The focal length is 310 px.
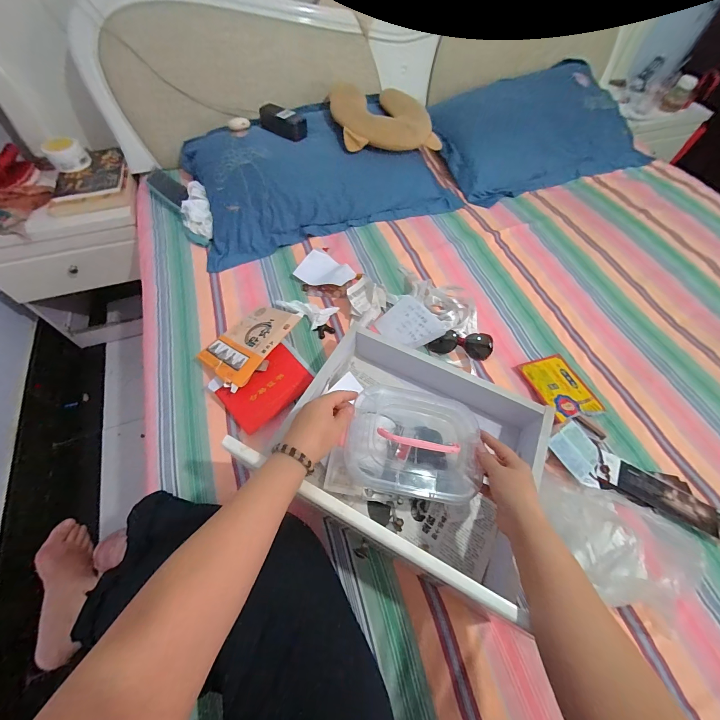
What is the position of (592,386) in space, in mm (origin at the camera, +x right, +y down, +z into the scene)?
(472, 54, 635)

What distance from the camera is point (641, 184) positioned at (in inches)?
42.42

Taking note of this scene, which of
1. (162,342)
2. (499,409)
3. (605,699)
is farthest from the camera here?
(162,342)

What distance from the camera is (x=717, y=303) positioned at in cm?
79.6

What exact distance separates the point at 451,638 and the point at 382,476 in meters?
0.235

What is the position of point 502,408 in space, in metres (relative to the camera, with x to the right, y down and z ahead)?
(0.254, 0.087, 0.555)

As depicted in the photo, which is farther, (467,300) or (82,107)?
(82,107)

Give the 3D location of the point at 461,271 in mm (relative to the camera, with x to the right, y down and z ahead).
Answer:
(255, -223, 787)

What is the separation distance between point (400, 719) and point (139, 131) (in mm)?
1361

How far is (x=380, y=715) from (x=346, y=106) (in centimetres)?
126.2

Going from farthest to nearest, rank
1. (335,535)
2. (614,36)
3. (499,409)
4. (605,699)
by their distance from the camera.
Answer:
(614,36)
(499,409)
(335,535)
(605,699)

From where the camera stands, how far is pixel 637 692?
0.237 meters

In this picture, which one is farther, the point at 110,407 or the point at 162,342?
the point at 110,407

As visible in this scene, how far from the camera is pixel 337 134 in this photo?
884 mm

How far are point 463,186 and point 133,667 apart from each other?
1150 mm

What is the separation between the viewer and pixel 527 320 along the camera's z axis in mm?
724

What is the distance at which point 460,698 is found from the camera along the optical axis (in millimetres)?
406

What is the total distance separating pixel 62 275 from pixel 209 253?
1.607ft

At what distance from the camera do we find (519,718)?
394 millimetres

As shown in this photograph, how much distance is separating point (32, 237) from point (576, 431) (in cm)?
136.0

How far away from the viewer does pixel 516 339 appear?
0.700 metres

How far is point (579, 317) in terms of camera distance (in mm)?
749

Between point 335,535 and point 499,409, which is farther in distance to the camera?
point 499,409
